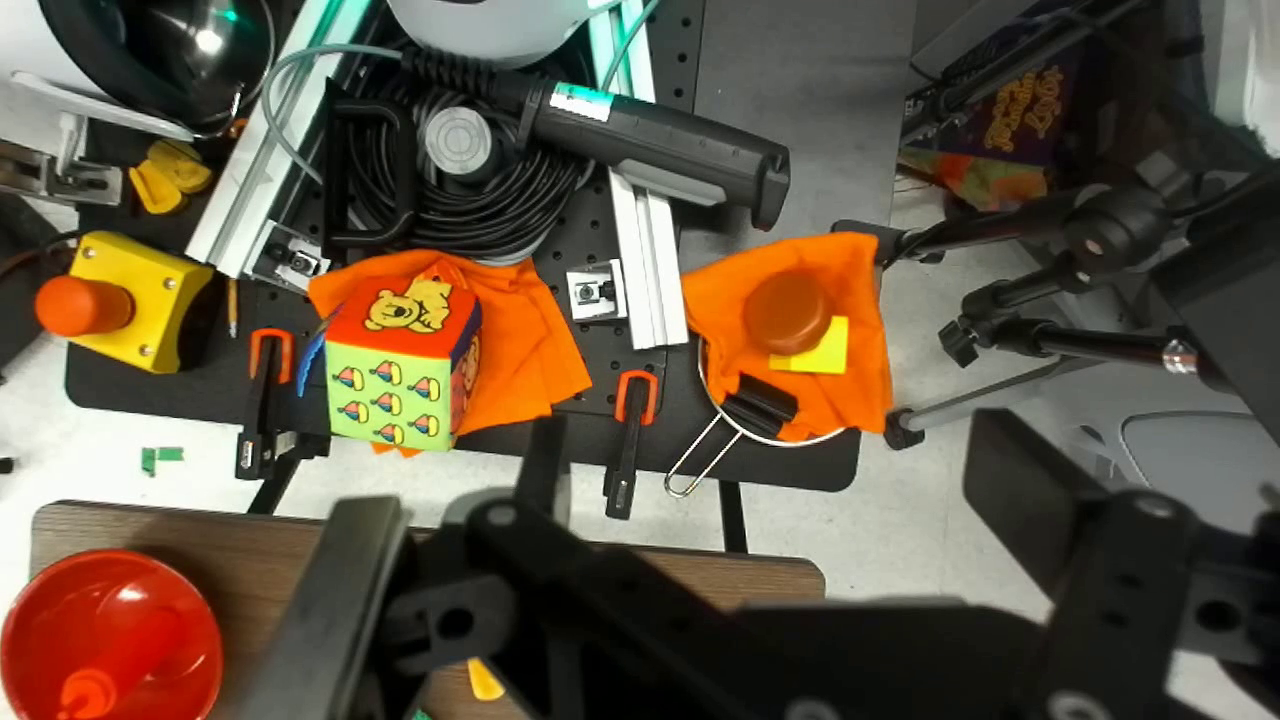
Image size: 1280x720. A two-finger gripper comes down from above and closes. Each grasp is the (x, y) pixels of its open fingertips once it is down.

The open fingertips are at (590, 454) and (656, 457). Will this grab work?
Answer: Yes

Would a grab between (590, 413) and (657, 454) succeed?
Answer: Yes

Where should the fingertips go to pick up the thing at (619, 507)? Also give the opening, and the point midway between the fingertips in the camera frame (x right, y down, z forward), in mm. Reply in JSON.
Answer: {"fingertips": [[603, 440], [650, 445]], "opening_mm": 35, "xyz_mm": [-11, 60, 539]}

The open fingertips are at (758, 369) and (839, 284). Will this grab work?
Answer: Yes

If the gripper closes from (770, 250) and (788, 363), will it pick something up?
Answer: No

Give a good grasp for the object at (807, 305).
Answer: [[747, 354], [838, 296]]

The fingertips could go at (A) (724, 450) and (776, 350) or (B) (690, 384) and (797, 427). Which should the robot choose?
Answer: B

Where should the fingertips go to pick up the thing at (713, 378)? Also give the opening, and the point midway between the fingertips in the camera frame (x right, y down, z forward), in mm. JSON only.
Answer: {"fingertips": [[731, 441], [761, 368]], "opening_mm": 59, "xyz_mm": [78, 32, 541]}

